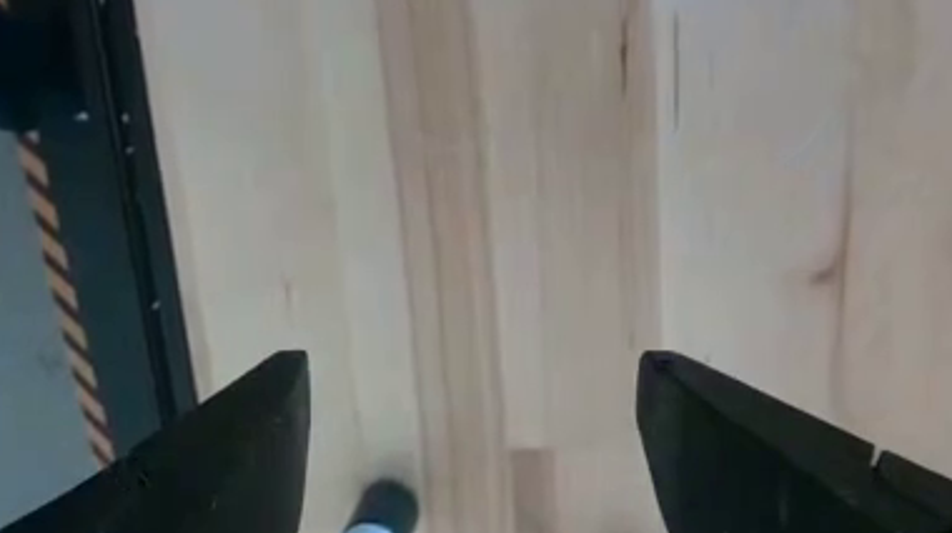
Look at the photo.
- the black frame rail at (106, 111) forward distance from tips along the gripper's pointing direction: 142 millimeters
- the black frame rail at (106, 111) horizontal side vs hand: left
